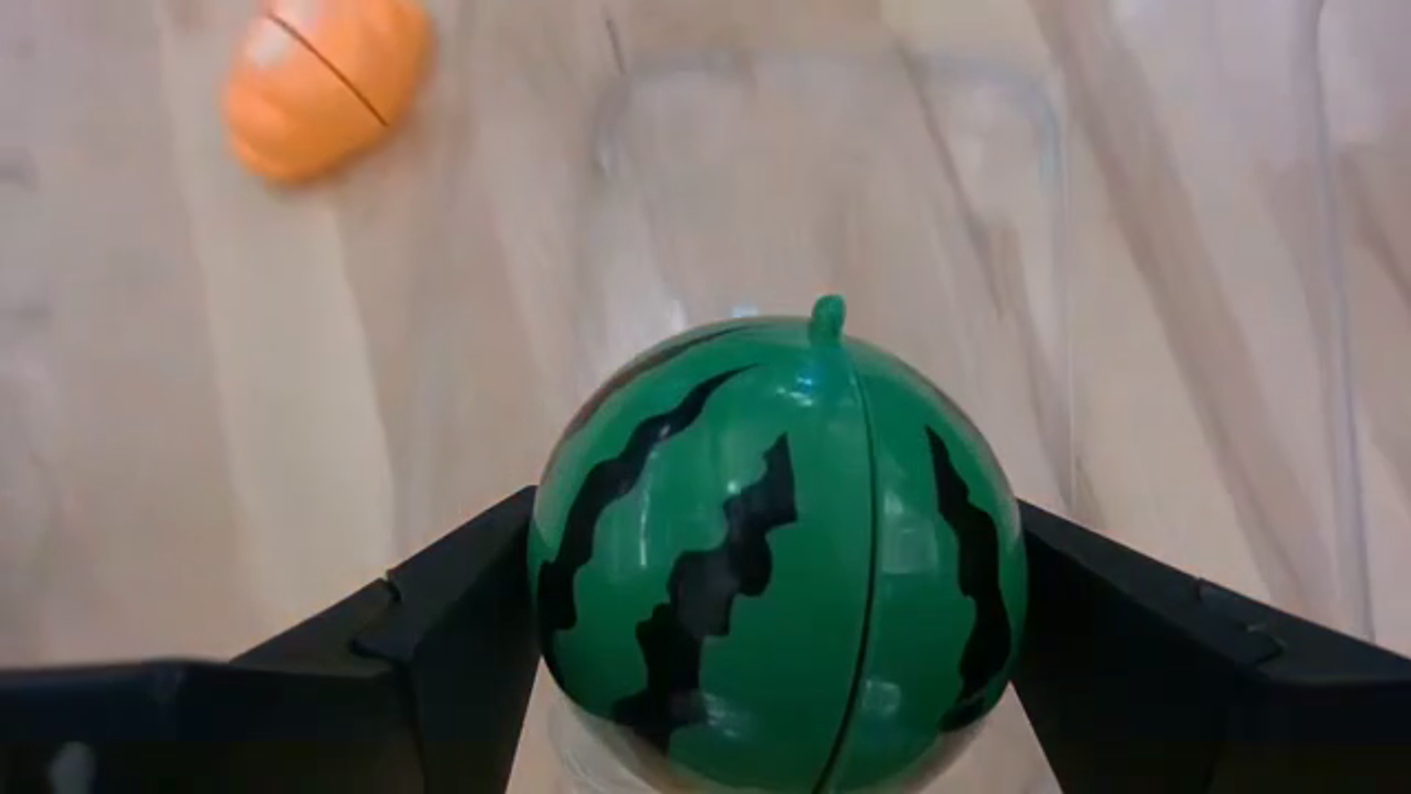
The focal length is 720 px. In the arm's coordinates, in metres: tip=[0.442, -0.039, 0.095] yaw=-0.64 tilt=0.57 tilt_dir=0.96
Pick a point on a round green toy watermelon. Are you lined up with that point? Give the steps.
Round green toy watermelon: at (777, 550)
Spot straight below the gripper: (777, 528)
Error right in the image ≈ -0.002 m
Error up in the image ≈ -0.004 m
Image right, in the arm's axes = (cos(yaw), sin(yaw)) = (cos(-0.64), sin(-0.64)) = (0.802, -0.597)
Image up, in the arm's axes = (-sin(yaw), cos(yaw)) = (0.597, 0.802)
Move = error right · image right + error up · image up = -0.002 · (0.802, -0.597) + (-0.004) · (0.597, 0.802) = (-0.004, -0.002) m
New position = tip + move = (0.442, -0.039) + (-0.004, -0.002) = (0.438, -0.041) m
Length of the move = √((-0.004)² + (-0.002)²) = 0.004 m
Lined up (within 0.02 m)? 0.004 < 0.02, so yes
